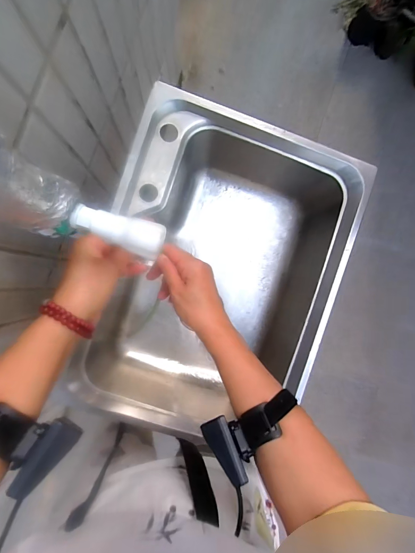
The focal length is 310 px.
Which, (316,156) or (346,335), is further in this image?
(346,335)

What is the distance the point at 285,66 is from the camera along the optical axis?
4.324 feet

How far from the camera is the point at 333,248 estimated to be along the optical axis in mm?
581

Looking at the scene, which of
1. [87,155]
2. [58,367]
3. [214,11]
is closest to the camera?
[58,367]

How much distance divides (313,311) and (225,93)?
1.12 meters

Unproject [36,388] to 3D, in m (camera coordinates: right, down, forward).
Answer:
(-0.160, 0.105, 0.295)

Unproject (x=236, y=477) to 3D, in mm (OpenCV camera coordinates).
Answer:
(30, 209, 319)

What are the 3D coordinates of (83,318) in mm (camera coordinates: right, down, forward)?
(-127, 44, 323)

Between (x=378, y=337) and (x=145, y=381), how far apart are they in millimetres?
1035

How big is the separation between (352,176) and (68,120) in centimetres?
51.1

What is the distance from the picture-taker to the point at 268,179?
74.2cm

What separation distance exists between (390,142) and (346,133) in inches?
7.54

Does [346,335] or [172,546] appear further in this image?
[346,335]

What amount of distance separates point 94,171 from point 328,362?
123.5 cm

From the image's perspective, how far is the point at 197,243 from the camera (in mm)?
760

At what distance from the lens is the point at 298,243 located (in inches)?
28.86

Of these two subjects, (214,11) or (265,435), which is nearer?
(265,435)

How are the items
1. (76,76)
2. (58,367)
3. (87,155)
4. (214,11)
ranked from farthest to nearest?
(214,11)
(87,155)
(76,76)
(58,367)

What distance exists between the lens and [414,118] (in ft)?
4.40

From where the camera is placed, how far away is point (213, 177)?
0.73 metres

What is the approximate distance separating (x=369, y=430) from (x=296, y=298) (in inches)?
37.47

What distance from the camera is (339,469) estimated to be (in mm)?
298

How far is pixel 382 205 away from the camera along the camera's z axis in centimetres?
138.5
